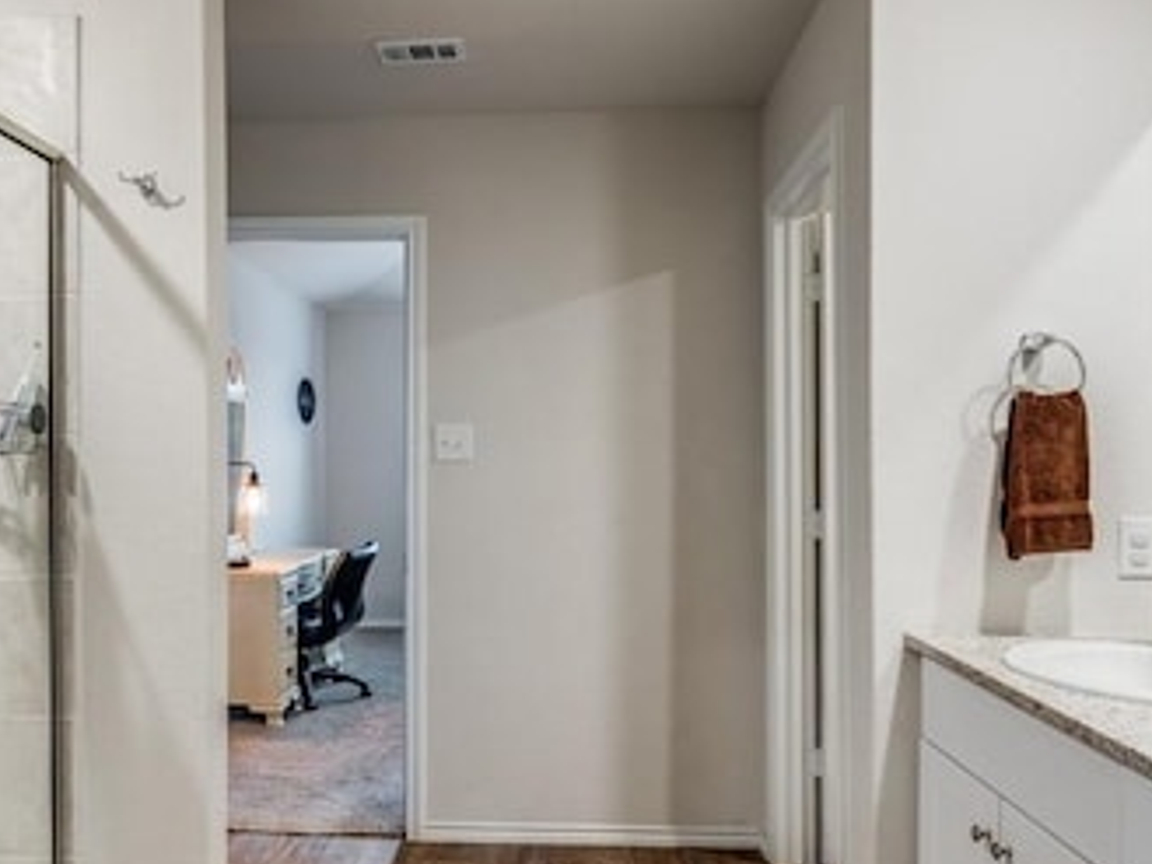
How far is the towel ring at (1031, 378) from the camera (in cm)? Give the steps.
Edges: (1068, 337), (996, 438)
True span ≈ 24.8 cm
Span in pixels = √((1068 - 996)² + (438 - 337)²) = 124 px
Focal length ≈ 1010 px
Depth = focal length · true span / span in pixels = 1010 · 24.8 / 124 = 202.0 cm
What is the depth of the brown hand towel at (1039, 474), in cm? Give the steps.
Edges: (1039, 390), (1046, 554)
True span ≈ 31.7 cm
Span in pixels = √((1046 - 1039)² + (554 - 390)²) = 164 px
Depth = focal length · true span / span in pixels = 1010 · 31.7 / 164 = 195.2 cm
